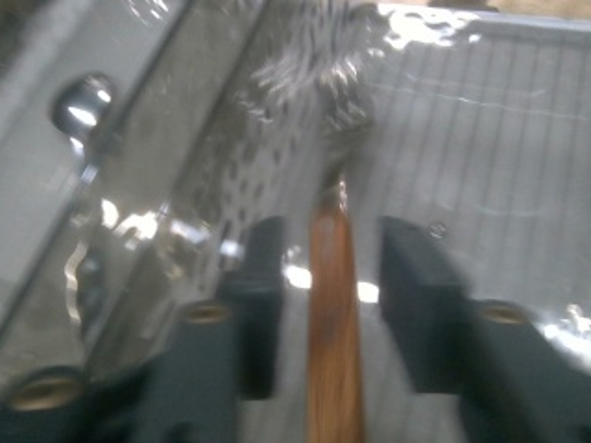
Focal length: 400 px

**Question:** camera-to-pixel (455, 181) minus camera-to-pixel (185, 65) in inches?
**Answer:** ~1.3 in

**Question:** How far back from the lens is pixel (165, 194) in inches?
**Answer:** ~6.1 in

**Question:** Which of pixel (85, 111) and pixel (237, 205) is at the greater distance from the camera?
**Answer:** pixel (85, 111)

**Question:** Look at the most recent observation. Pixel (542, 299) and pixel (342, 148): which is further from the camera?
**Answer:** pixel (342, 148)

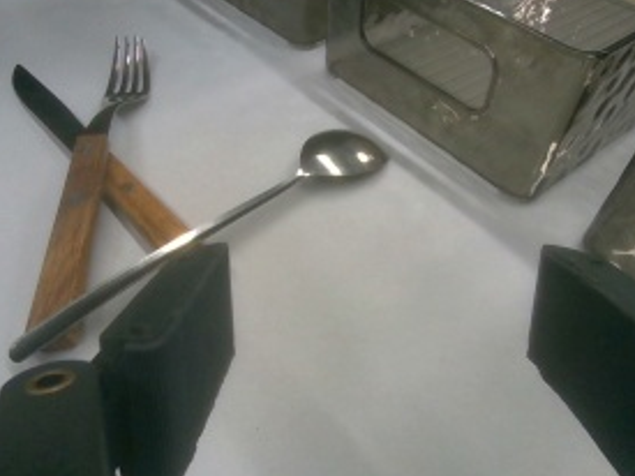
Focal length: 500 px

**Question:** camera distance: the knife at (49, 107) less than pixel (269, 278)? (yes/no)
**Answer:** no

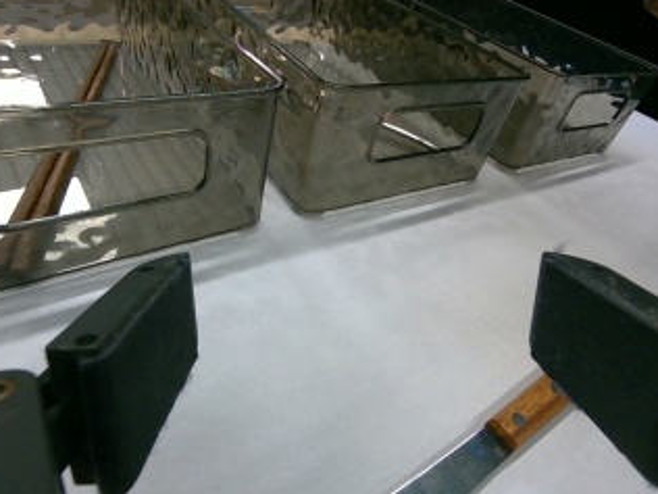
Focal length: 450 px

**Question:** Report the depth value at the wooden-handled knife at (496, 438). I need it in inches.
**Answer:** ~6.6 in

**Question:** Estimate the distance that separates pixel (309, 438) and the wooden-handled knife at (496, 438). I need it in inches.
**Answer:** ~2.8 in

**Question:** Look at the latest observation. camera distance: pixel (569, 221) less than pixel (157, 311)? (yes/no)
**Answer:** no

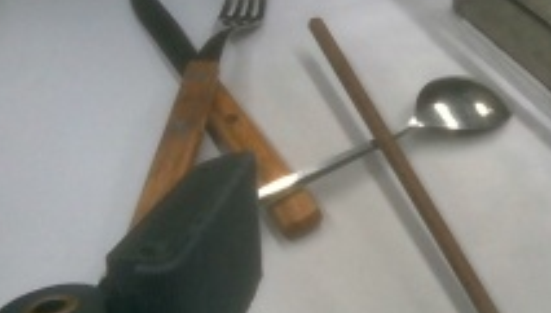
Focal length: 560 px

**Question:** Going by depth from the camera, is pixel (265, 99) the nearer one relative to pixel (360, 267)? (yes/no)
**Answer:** no

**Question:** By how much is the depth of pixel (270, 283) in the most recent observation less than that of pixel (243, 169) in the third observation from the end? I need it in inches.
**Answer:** 1.8 in

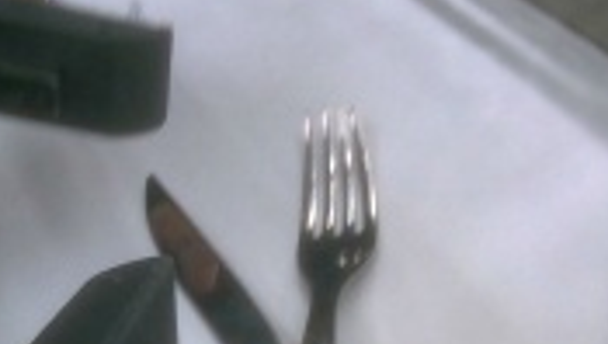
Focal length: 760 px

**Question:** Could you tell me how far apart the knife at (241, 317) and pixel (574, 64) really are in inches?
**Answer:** ~5.3 in

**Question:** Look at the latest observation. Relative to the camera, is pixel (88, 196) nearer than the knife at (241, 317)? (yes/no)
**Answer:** no

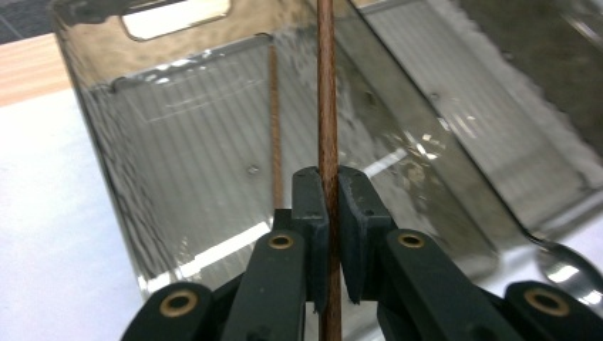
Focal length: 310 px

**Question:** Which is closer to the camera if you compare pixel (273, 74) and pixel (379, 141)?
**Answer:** pixel (379, 141)

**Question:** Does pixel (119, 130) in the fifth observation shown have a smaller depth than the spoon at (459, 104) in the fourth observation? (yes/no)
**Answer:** yes

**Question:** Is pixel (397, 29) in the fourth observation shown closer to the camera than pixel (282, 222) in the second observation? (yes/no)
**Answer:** no

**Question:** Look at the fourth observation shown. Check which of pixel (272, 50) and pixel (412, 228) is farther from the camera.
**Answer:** pixel (272, 50)

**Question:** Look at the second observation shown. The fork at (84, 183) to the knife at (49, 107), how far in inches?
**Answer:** ~3.4 in

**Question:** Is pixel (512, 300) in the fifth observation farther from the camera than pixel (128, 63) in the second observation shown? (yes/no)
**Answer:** no

